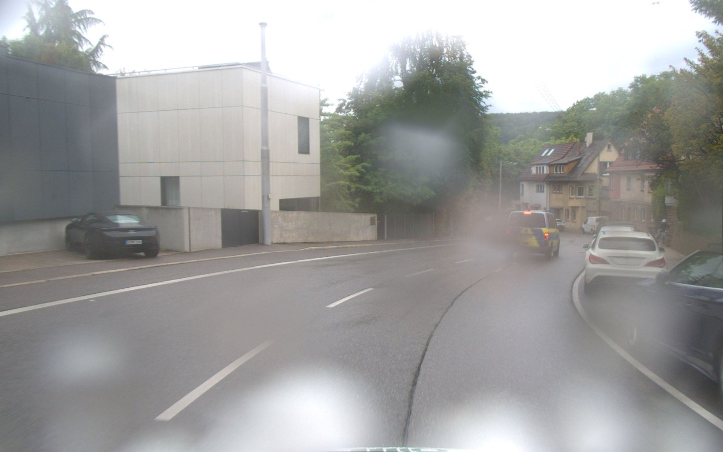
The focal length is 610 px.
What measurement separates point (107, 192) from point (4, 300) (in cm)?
1210

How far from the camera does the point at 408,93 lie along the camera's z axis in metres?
40.2

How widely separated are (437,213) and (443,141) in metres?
8.46

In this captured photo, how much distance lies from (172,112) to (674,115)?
67.5ft

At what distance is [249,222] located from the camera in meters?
23.7

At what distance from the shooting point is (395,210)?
38529 mm

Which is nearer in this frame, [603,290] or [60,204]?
[603,290]

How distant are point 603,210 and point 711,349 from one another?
228 feet

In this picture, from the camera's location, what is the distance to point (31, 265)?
15871 millimetres

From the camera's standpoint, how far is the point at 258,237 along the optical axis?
24.3 meters

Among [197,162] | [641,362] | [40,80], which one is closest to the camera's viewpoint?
[641,362]

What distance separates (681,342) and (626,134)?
1755cm

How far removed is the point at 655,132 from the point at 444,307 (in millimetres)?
13908

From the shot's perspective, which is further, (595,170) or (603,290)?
(595,170)

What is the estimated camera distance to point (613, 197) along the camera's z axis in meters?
66.2

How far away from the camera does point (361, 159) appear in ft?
127

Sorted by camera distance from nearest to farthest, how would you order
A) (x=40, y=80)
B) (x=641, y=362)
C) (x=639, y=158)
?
(x=641, y=362), (x=40, y=80), (x=639, y=158)

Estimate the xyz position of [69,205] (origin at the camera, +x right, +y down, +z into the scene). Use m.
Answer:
(-9.80, -0.54, 19.98)

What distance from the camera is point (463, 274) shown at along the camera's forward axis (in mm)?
17864

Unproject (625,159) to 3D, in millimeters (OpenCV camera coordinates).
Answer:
(9794, -2289, 23107)

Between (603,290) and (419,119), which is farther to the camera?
(419,119)

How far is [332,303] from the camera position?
1121 cm

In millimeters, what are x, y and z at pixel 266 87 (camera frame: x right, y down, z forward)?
(-4036, -5110, 24215)
